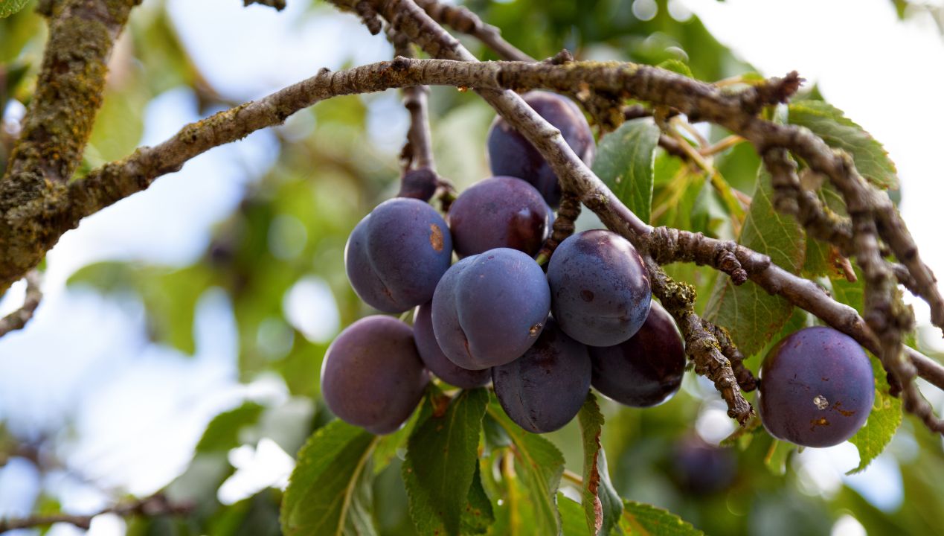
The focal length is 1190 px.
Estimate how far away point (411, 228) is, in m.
0.40
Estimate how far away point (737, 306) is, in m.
0.40
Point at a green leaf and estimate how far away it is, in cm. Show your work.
Position in the image: (750, 297)
Opposite edges: (741, 350), (769, 176)
Size in the image = √((769 - 741)² + (350 - 176)²) = 176 px
Physical size ≈ 6.0 cm
Distance from the camera = focal length × physical size / size in the image = 1190 × 6.0 / 176 = 40.6 cm
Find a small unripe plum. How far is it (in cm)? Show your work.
Position in the image: (816, 388)
Opposite edges: (787, 440), (845, 333)
Size in the image = √((845 - 787)² + (440 - 333)²) = 122 px
Physical size ≈ 3.7 cm
Distance from the camera = focal length × physical size / size in the image = 1190 × 3.7 / 122 = 36.1 cm
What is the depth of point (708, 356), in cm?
34.5
